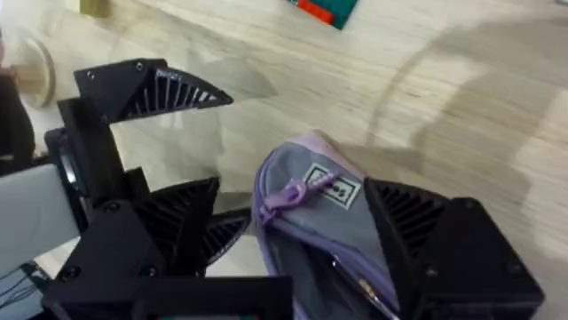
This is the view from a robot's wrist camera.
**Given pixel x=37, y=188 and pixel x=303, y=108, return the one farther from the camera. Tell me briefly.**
Pixel x=303, y=108 sits farther back.

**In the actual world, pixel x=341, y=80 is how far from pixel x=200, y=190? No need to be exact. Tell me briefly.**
Looks like 16 centimeters.

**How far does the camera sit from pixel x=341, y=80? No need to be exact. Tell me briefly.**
28 centimeters, roughly.

